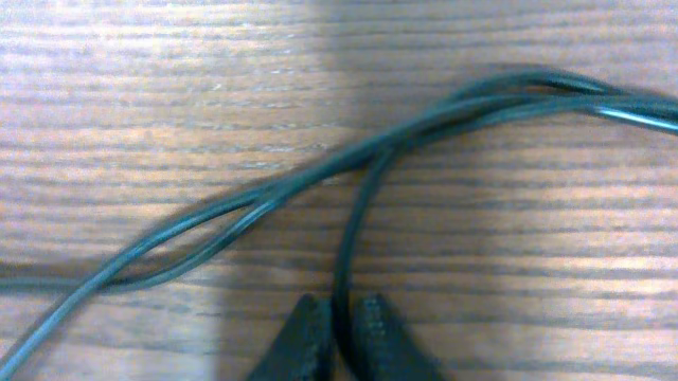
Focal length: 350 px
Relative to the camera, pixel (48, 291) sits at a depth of 4 inches.
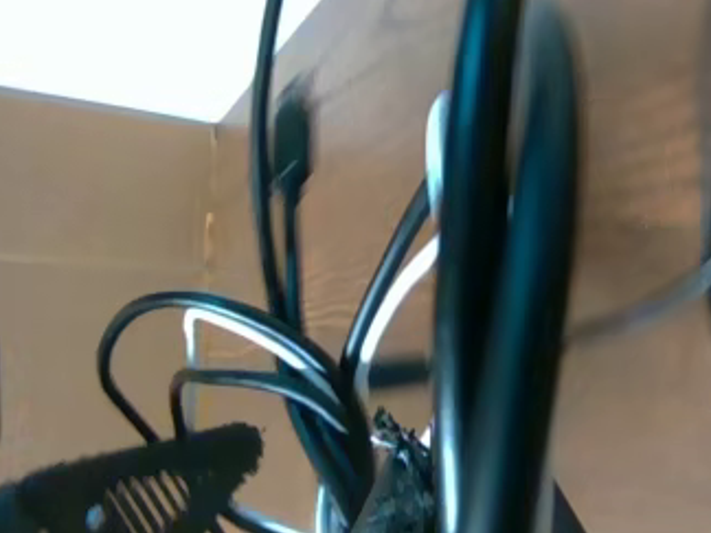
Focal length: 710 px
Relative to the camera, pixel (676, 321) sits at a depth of 12 inches.
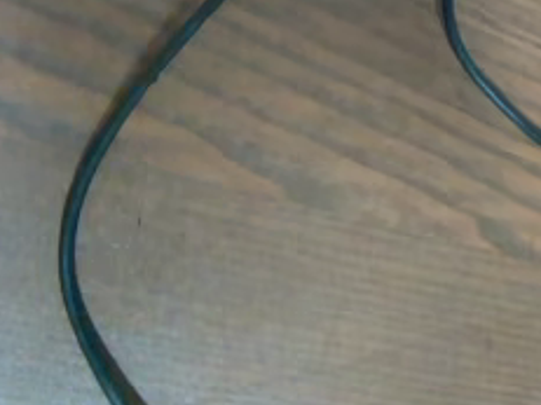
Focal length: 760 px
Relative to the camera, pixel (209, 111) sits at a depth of 11 inches.
